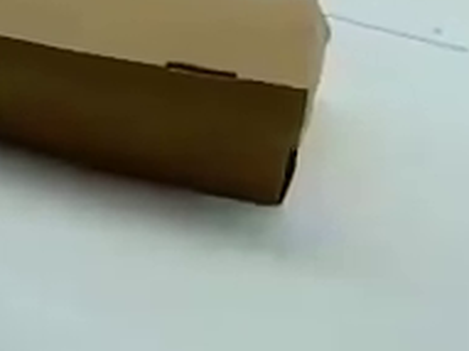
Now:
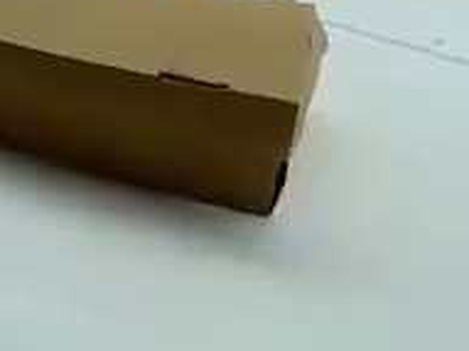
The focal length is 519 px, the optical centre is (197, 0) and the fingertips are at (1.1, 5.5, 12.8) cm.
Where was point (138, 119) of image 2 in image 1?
[144, 111]
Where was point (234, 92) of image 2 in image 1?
[242, 80]
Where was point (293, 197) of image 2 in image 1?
[303, 186]
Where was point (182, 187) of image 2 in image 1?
[189, 180]
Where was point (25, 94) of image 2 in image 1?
[28, 90]
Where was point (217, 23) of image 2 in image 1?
[221, 14]
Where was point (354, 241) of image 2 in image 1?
[364, 229]
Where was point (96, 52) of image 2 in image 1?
[101, 45]
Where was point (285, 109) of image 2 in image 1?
[294, 95]
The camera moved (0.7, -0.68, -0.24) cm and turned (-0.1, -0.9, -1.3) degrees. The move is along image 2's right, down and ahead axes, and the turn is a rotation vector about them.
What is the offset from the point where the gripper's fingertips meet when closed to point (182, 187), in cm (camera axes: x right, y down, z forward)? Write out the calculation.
Match in image 1: (189, 180)
Lens distortion: small
Corrected for the turn = (189, 180) rotated by (0.1, 0.9, 1.3) degrees = (193, 179)
Shift in x = 193 - 182 = 11 px
Pixels from centre = 193 - 197 = -4 px
Depth = (focal length * move right - pixels from centre * move ahead) / shift = (519 * 0.7 - (-4) * (-0.24)) / 11 = (363.3 - 0.96) / 11 = 362.34 / 11 = 32.9 cm
Right of the camera ≈ -0.9 cm
Down from the camera ≈ 12.5 cm
Offset = (right, down, depth) - fingertips = (-0.9, 12.5, 32.9) - (1.1, 5.5, 12.8) = (-2.0, 7.0, 20.1) cm
Between the fingers? no
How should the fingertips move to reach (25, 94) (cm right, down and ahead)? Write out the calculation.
Match in image 1: (28, 90)
Lens distortion: noticeable, but triangulation still works here
Corrected for the turn = (28, 90) rotated by (0.1, 0.9, 1.3) degrees = (35, 85)
Shift in x = 35 - 25 = 10 px
Pixels from centre = 35 - 197 = -162 px
Depth = (focal length * move right - pixels from centre * move ahead) / shift = (519 * 0.7 - (-162) * (-0.24)) / 10 = (363.3 - 38.88) / 10 = 324.42 / 10 = 32.4 cm
Right of the camera ≈ -11.3 cm
Down from the camera ≈ 6.2 cm
Offset = (right, down, depth) - fingertips = (-11.3, 6.2, 32.4) - (1.1, 5.5, 12.8) = (-12.4, 0.7, 19.6) cm
Between the fingers? no
